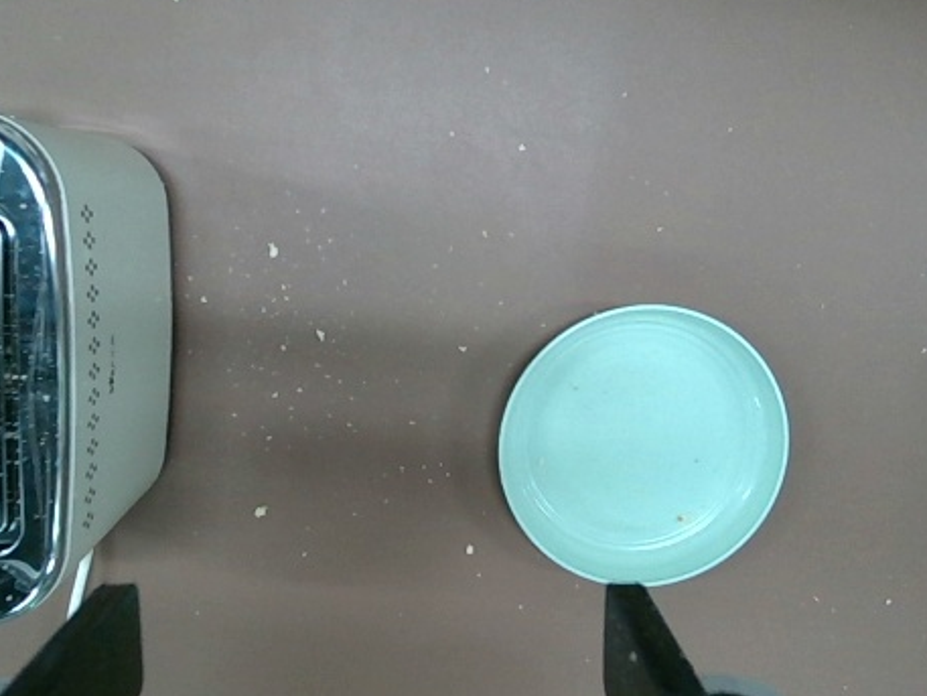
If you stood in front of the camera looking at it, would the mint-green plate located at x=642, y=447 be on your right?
No.
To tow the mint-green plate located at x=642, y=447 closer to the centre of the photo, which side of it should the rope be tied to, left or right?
Left.
